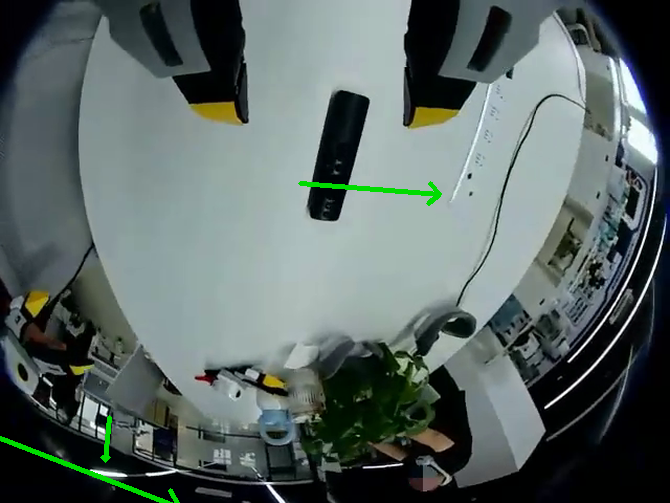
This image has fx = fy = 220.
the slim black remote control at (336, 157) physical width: 4.0 cm.
